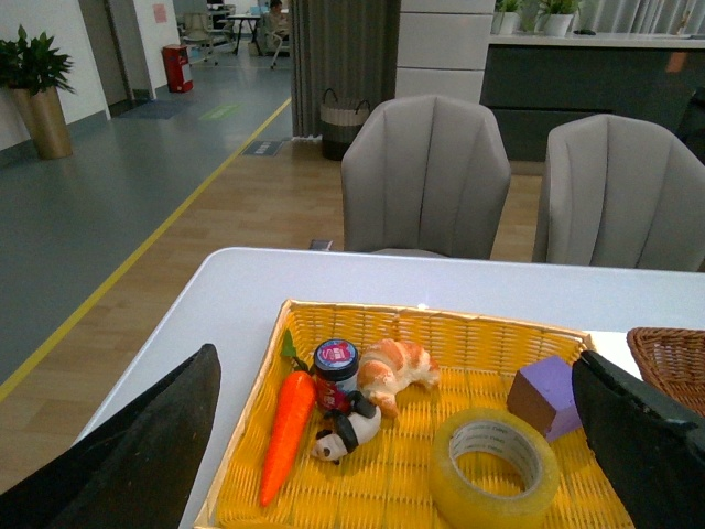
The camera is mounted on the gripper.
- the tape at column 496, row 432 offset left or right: 136 mm to the right.
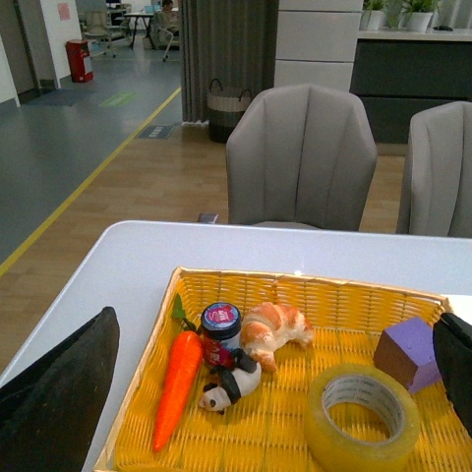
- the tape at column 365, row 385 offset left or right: 136 mm to the right.
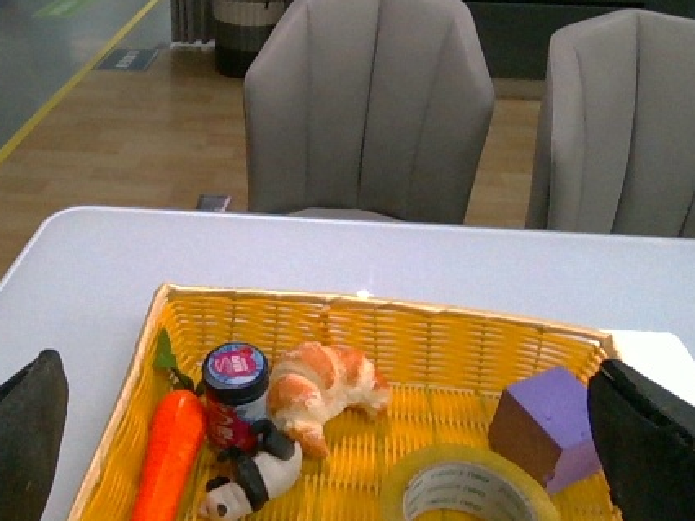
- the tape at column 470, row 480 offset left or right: 133 mm to the right.
